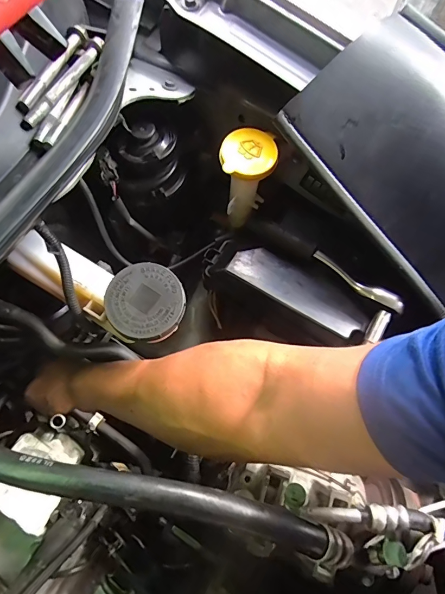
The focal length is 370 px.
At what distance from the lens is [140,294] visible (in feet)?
1.048

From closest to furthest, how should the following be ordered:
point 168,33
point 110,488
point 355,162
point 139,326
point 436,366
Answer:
1. point 436,366
2. point 110,488
3. point 139,326
4. point 355,162
5. point 168,33

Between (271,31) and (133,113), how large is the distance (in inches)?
6.15

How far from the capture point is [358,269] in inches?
17.67

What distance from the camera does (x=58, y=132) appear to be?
29.4 centimetres

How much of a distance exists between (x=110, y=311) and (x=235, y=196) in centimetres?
22.3

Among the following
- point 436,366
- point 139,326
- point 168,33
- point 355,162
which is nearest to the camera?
point 436,366

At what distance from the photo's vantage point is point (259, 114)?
419 millimetres

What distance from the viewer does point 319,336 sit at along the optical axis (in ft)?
1.464

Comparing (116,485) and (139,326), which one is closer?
(116,485)

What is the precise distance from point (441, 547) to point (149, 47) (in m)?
0.583

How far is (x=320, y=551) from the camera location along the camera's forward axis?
0.861 ft

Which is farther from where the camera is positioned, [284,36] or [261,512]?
[284,36]

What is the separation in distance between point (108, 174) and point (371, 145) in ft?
0.851

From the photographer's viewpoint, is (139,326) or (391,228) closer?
(139,326)

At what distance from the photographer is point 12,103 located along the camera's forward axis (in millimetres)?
286

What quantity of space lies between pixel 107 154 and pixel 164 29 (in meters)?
0.141

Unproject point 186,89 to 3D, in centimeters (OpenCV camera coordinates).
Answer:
(-3.7, -21.7, 39.2)

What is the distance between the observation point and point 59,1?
0.325 m

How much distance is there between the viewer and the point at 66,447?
17.70 inches

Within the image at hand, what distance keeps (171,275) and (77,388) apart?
18.3 cm

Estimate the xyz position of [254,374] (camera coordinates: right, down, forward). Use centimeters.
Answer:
(2.7, 6.4, 30.7)

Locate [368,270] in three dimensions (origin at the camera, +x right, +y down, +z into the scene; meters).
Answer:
(0.172, -0.032, 0.441)
